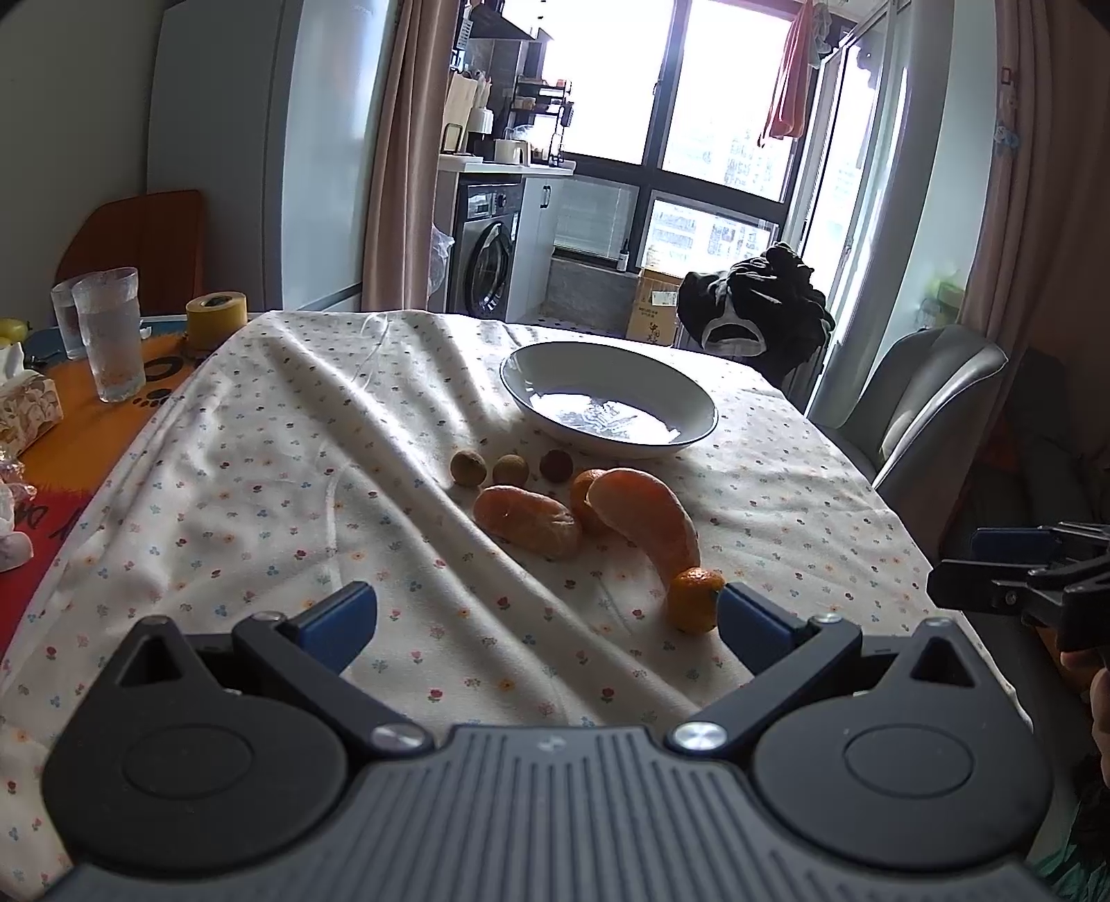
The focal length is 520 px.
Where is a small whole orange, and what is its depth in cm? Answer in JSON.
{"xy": [692, 593], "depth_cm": 28.3}
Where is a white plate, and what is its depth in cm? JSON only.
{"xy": [615, 402], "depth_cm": 52.4}
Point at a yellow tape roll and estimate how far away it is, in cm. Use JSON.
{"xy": [217, 314], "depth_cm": 49.9}
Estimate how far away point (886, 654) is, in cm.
7.7
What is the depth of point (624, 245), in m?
2.842
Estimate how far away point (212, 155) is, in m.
0.832
